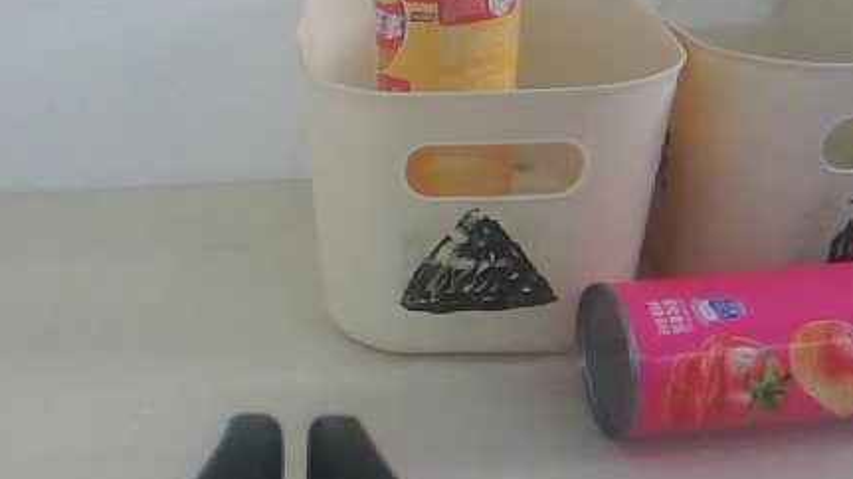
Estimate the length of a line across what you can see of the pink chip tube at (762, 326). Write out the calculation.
True span: about 6.4 cm
Edge pixels: (758, 271), (772, 427)
Apparent span = sqrt((772 - 758)^2 + (427 - 271)^2) = 157 px
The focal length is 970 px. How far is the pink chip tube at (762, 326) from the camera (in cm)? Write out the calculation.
Depth = focal length * true span / apparent span = 970 * 6.4 / 157 = 39.5 cm
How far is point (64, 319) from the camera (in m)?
0.541
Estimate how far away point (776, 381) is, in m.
0.395
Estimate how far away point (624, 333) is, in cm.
40.5
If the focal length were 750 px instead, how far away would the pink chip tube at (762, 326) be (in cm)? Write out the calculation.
Depth = focal length * true span / apparent span = 750 * 6.4 / 157 = 30.6 cm
